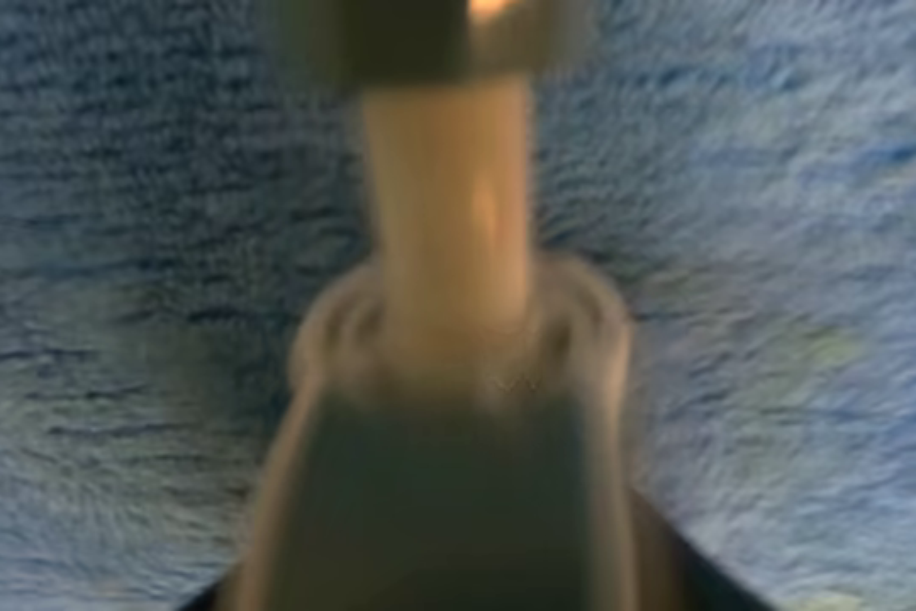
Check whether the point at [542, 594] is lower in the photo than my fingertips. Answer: yes
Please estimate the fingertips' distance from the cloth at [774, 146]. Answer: 7.3 centimetres
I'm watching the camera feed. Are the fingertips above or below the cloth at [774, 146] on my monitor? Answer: below
